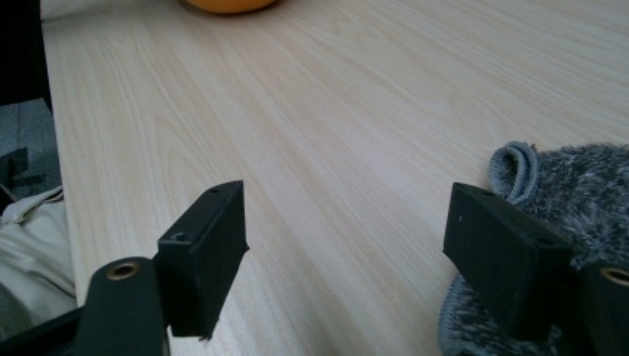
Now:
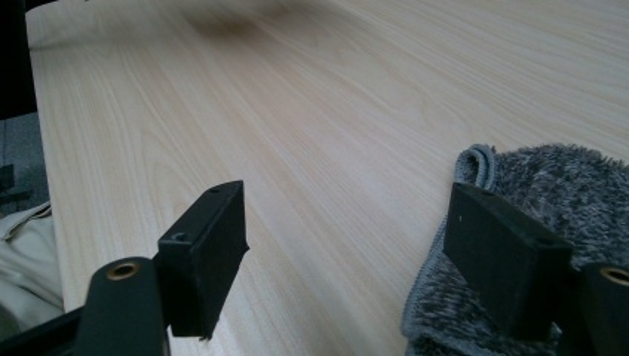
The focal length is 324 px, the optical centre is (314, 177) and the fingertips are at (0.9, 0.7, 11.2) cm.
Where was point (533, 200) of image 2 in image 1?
[581, 205]
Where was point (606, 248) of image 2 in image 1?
out of view
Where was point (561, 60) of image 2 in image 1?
[603, 52]
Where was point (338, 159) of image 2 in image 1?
[362, 153]
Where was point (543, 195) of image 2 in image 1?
[592, 199]
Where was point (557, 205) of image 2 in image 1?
[612, 212]
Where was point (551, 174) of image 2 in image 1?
[599, 176]
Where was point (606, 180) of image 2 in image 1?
out of view
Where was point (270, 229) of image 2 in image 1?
[290, 225]
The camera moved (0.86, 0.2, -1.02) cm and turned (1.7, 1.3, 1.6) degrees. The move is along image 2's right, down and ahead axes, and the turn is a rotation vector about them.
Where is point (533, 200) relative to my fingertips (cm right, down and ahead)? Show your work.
Match in image 1: (581, 205)
Lens distortion: small
Without the rotation = (581, 205) rotated by (-1.7, -1.3, -1.6) degrees = (570, 207)
Disparity in x = 570 − 533 = 37 px
Pixels from centre = 570 − 314 = 256 px
Depth = (focal length × move right − pixels from centre × move ahead) ÷ disparity = (324 × 0.86 − 256 × (-1.02)) ÷ 37 = (278.64 − (-261.12)) ÷ 37 = 539.76 ÷ 37 = 14.6 cm
Right of the camera = (x − centre x) × depth ÷ focal length = (533 − 314) × 14.6 ÷ 324 = 9.9 cm
Down from the camera = (y − centre y) × depth ÷ focal length = (200 − 177) × 14.6 ÷ 324 = 1.0 cm
From the fingertips = (right, down, depth) − fingertips = (9.9, 1.0, 14.6) − (0.9, 0.7, 11.2) = (9.0, 0.3, 3.4) cm
Between the fingers? no
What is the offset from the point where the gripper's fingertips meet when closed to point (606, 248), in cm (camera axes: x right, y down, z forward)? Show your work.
Match in image 1: out of view, so can't triangulate
Depth by eye ≈ 12.3 cm
Right of the camera = (x − centre x) × depth ÷ focal length = (606 − 314) × 12.3 ÷ 324 = 11.1 cm
Down from the camera = (y − centre y) × depth ÷ focal length = (248 − 177) × 12.3 ÷ 324 = 2.7 cm
From the fingertips = (right, down, depth) − fingertips = (11.1, 2.7, 12.3) − (0.9, 0.7, 11.2) = (10.2, 2.0, 1.1) cm
Between the fingers? no
